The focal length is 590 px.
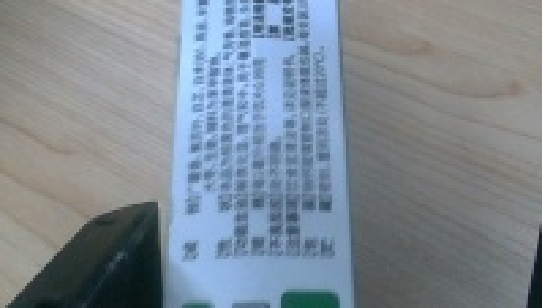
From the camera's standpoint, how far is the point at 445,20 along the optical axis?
0.706 feet

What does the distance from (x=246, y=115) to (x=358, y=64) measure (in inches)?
4.83

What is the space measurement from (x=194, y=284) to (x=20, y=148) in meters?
0.142

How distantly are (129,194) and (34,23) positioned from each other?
82 millimetres

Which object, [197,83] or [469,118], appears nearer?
[197,83]

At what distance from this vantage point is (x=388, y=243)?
17.9 cm

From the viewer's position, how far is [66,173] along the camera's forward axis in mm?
197

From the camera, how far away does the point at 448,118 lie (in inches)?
7.76

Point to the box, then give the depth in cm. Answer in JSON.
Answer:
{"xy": [262, 230], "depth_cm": 8.5}

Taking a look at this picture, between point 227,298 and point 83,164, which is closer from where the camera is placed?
point 227,298

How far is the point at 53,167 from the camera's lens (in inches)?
7.82

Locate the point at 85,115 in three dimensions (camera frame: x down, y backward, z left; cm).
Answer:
(-1.3, -20.7, 6.3)

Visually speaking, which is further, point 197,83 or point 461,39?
point 461,39

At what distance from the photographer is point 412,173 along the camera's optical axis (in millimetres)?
189

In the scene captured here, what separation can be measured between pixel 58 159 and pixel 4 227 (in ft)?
0.092

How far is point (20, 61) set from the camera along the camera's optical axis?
21.9 cm

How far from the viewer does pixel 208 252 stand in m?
0.084

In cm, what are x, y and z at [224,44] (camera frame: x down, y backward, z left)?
(-1.8, -10.1, 0.8)
